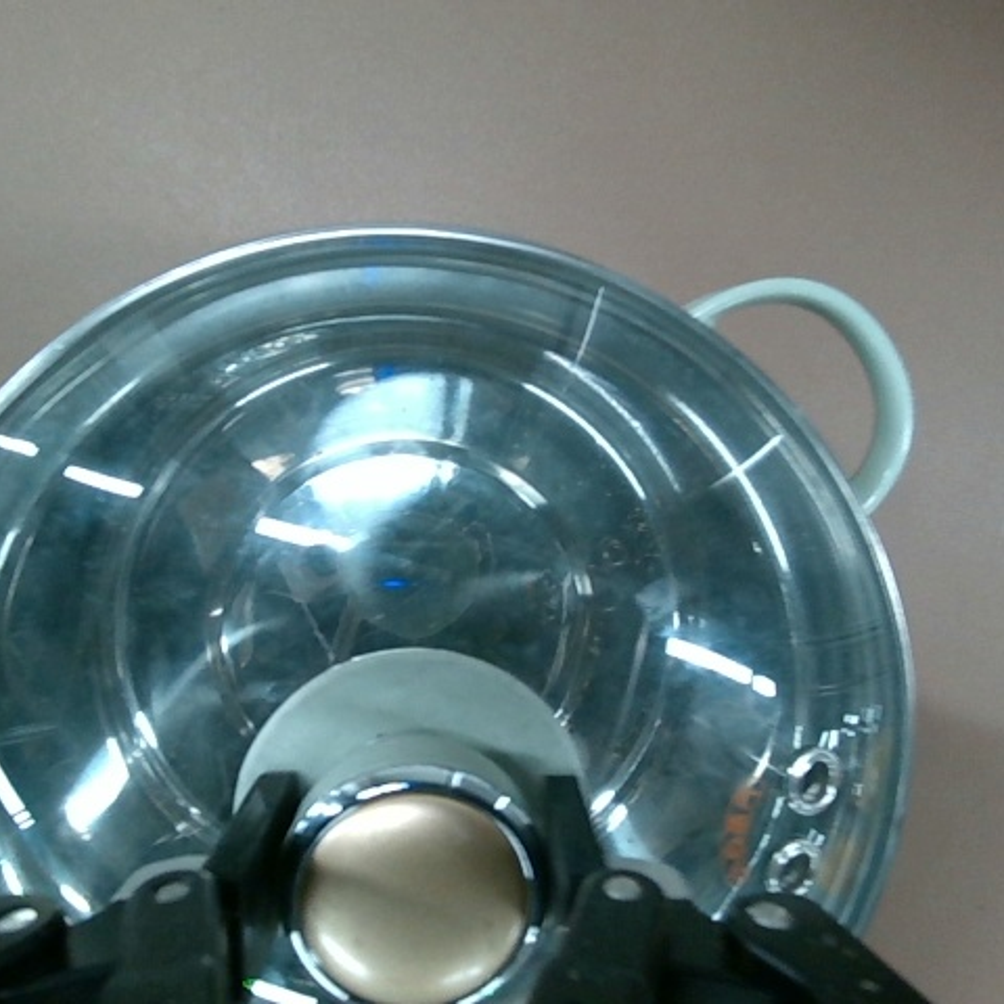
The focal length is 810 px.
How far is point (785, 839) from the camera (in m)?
0.193
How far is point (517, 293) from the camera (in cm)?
17.6
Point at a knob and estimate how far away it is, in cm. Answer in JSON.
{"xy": [413, 900], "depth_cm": 12.9}
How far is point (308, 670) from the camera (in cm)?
19.9
